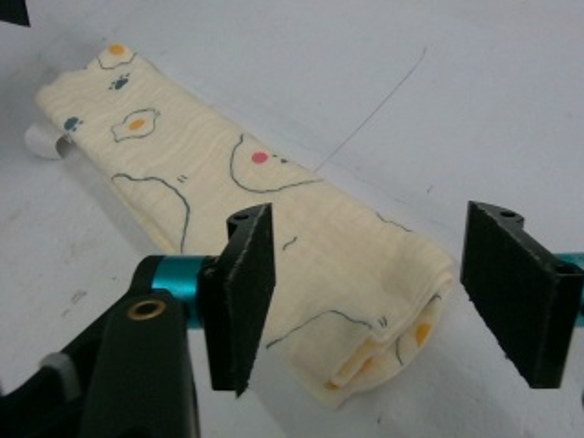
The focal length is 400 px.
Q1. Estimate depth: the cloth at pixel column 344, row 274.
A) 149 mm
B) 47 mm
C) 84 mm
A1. A

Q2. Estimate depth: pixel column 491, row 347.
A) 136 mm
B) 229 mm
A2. A

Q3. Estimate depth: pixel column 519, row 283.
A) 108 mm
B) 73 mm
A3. B

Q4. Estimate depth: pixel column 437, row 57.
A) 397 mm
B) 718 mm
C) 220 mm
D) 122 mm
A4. C

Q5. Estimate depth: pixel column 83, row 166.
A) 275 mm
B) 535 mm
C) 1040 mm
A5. A

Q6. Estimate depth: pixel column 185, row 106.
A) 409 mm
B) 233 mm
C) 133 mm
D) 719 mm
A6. B

